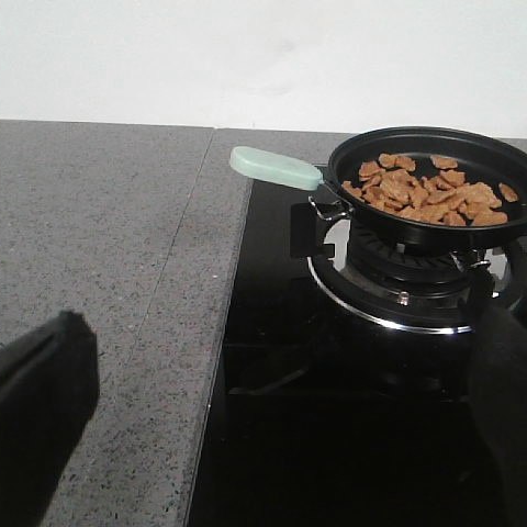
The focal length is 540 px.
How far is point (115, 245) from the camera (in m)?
0.472
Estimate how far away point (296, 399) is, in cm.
33.8
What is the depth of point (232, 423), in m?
0.322
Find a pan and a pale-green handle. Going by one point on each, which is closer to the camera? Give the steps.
Pan: pixel (491, 161), depth ≈ 44.6 cm
Pale-green handle: pixel (257, 164), depth ≈ 34.5 cm
Depths: 34.5 < 44.6
Closer: pale-green handle
